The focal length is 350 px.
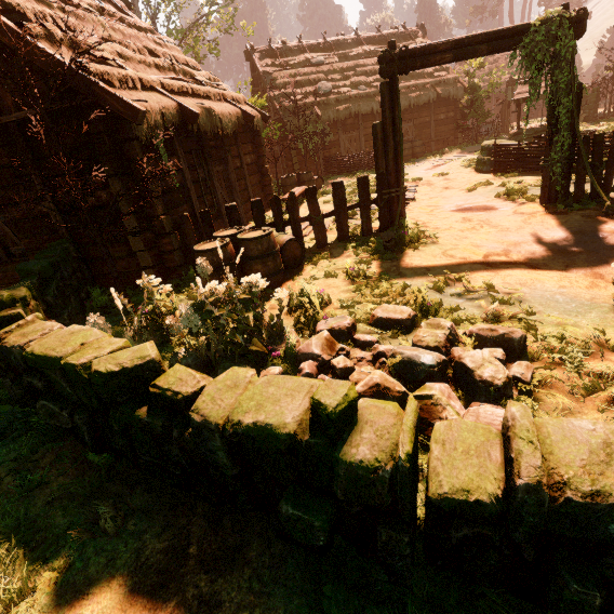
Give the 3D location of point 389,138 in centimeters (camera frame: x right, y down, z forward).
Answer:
(180, -368, 741)

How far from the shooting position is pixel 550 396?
3.10 m

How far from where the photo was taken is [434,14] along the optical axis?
68181 millimetres

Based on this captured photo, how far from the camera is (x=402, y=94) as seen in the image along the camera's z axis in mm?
20686

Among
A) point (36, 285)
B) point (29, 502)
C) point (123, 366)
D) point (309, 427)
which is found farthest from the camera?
point (36, 285)

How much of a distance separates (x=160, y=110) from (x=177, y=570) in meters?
7.69

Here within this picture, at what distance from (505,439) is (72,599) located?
281cm

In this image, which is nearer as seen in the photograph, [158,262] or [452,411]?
[452,411]

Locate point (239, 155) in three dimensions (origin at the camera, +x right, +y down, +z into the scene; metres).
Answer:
(-2.33, -5.22, 11.63)

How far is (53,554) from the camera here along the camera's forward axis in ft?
8.42

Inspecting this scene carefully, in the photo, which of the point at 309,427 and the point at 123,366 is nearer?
the point at 309,427

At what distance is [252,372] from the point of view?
7.64ft

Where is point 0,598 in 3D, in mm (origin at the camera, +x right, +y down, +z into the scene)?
(-1968, 1864, 2285)

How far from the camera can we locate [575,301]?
14.4 ft

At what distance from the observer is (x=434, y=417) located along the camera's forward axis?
9.16 ft

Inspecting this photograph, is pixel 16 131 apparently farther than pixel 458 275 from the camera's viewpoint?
Yes

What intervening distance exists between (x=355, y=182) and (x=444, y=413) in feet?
46.4

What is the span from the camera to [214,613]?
2.08 m

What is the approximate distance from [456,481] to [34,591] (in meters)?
2.80

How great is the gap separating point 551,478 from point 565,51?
8.48m

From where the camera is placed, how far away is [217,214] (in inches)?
391

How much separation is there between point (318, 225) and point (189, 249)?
2865 mm

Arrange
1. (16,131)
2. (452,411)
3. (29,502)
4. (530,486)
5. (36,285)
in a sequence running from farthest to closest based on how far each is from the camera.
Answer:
1. (16,131)
2. (36,285)
3. (29,502)
4. (452,411)
5. (530,486)
